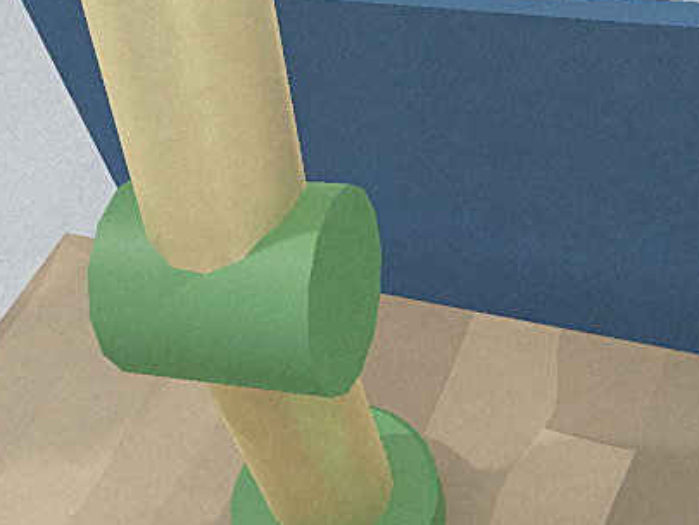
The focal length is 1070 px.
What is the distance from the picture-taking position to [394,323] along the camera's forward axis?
645mm

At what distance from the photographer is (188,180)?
361mm

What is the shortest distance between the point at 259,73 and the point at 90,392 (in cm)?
36.1

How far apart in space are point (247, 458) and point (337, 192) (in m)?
0.15

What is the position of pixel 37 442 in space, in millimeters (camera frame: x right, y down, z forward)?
(-185, 107, 642)

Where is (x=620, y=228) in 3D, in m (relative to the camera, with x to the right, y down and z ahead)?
(0.162, -0.020, 0.640)

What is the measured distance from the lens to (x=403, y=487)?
530 mm

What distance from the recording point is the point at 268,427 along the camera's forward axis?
17.44 inches

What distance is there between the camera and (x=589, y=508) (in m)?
0.54

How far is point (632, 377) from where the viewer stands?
1.920ft

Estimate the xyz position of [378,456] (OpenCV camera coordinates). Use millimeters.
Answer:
(14, 91, 506)

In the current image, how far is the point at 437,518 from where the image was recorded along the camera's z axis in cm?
52.8

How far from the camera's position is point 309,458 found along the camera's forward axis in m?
0.46

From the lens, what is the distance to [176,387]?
647 mm
